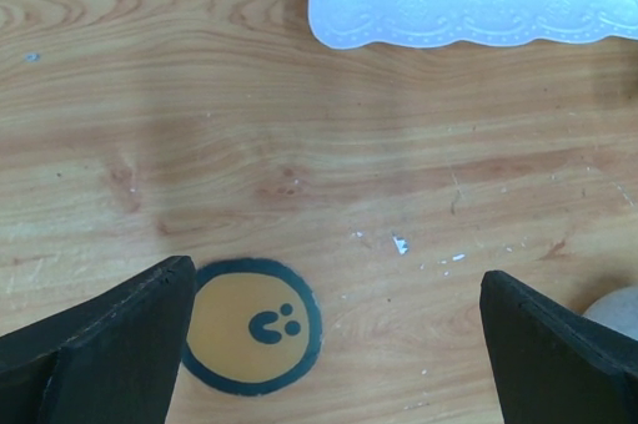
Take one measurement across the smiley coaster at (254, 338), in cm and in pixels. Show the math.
True size ≈ 8.2 cm
Opposite edges: (244, 394), (267, 259)
Size in the image = √((267 − 244)² + (394 − 259)²) = 137 px
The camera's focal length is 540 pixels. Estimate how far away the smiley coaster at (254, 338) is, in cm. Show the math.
Distance from the camera = focal length × true size ÷ size in the image = 540 × 8.2 ÷ 137 = 32.3 cm
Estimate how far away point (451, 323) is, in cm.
35.6
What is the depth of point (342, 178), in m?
0.330
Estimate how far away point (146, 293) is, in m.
0.113
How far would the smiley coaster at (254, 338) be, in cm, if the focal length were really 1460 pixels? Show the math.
Distance from the camera = focal length × true size ÷ size in the image = 1460 × 8.2 ÷ 137 = 87.4 cm
